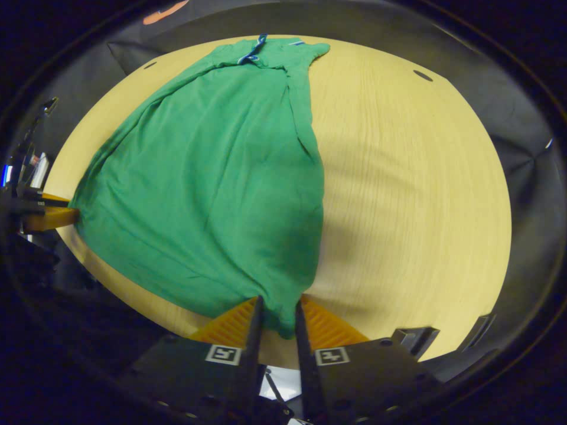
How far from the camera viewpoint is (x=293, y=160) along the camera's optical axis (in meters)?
0.15

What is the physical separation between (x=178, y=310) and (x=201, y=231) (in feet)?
0.29

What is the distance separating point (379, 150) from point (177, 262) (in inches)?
8.50

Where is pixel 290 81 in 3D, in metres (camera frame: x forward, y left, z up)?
(0.189, -0.010, 0.195)

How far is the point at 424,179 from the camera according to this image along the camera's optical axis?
0.15 m

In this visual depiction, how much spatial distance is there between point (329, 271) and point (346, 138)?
136 millimetres

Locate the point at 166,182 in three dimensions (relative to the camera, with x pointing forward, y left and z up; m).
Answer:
(0.149, 0.108, 0.032)

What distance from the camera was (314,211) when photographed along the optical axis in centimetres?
14.0

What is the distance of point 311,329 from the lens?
0.09 m

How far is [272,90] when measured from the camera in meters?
0.18

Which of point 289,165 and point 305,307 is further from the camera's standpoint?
point 289,165

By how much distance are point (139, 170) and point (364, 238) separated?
22.9cm

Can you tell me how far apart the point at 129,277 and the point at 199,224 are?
0.10m

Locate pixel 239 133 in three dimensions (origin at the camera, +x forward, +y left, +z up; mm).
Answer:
(164, 42, 87)

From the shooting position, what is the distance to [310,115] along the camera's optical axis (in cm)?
16.8

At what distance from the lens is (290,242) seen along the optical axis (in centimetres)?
13.3

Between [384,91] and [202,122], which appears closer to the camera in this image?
[202,122]

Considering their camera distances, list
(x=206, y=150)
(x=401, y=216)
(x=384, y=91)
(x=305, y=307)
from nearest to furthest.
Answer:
(x=305, y=307) → (x=401, y=216) → (x=206, y=150) → (x=384, y=91)

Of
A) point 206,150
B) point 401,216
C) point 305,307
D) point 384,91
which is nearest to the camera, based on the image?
point 305,307

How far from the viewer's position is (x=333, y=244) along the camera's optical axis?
133 mm

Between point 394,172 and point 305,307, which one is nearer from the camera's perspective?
point 305,307

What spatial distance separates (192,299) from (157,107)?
280 mm

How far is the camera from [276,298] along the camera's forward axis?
0.404 feet
